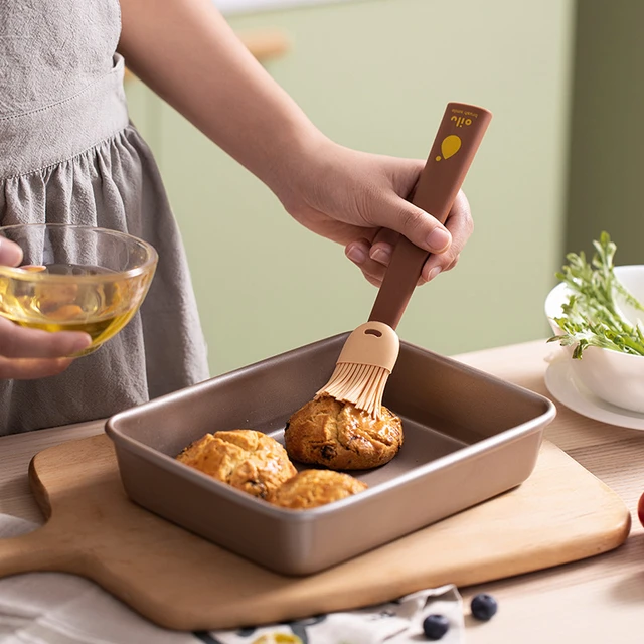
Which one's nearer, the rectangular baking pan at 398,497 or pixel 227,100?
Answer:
The rectangular baking pan at 398,497 is in front.
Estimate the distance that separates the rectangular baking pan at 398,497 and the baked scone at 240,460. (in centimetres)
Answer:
10.6 centimetres
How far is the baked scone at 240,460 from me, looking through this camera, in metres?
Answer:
That's 0.972 metres.
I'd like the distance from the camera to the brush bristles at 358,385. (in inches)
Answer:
42.1 inches or so.
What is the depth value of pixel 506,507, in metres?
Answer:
It's 0.987 metres away.
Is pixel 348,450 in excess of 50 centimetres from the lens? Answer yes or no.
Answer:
yes
